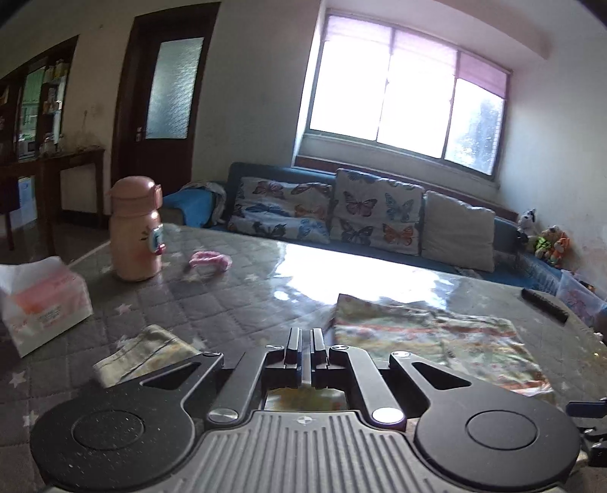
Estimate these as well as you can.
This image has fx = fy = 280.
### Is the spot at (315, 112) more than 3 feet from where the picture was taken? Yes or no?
Yes.

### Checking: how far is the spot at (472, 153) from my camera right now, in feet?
Around 8 feet.

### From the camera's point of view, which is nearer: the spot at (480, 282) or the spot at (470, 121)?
The spot at (480, 282).

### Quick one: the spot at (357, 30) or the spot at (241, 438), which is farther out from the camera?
The spot at (357, 30).

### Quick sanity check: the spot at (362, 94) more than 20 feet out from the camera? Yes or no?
No.

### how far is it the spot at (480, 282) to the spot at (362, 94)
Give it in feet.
Around 8 feet.

